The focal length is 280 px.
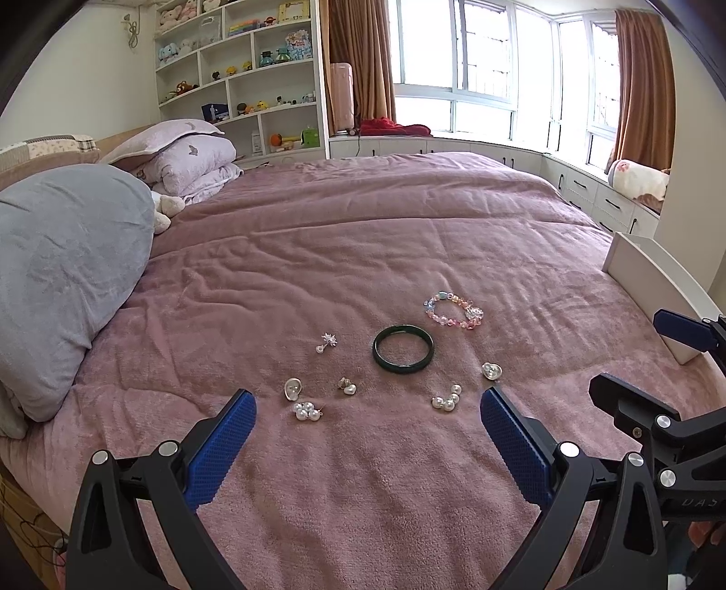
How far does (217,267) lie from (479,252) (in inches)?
21.77

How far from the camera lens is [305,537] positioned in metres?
0.15

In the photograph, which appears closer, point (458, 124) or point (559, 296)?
point (559, 296)

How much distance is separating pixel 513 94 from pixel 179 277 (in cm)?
310.8

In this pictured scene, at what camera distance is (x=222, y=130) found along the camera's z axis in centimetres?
131.8

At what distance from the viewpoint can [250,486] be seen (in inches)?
7.52

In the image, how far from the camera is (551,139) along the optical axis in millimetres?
2100

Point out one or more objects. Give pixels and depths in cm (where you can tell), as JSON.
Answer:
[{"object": "pink bedspread", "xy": [363, 253], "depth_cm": 52.7}, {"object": "dark green bangle", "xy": [402, 349]}, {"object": "pastel bead bracelet", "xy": [454, 311]}, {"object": "flower stud", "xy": [326, 341], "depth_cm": 34.6}, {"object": "grey pillow", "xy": [63, 271]}, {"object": "white open box", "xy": [653, 291]}]

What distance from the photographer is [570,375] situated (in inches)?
10.98

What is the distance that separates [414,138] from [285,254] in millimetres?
1693

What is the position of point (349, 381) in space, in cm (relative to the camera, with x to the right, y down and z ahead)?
(-1.9, 7.5, 30.0)

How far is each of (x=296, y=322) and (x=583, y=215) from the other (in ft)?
3.19

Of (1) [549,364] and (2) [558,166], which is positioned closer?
(1) [549,364]

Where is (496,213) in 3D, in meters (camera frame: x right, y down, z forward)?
(0.348, -0.268, 0.657)

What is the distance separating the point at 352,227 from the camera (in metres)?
0.61

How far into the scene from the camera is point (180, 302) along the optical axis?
46.2 cm

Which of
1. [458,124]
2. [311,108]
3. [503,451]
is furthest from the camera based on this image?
[458,124]

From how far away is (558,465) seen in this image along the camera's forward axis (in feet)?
0.19
